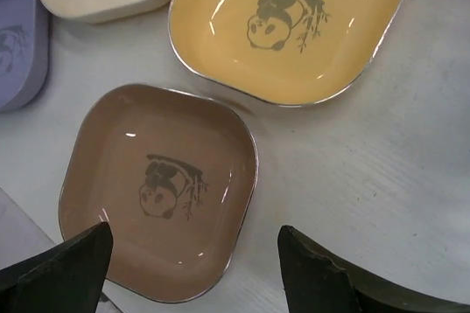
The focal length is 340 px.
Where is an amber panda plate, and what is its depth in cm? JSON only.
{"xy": [287, 42], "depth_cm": 24.7}
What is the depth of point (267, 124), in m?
0.251
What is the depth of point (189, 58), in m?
0.245
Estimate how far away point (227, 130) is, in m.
0.249
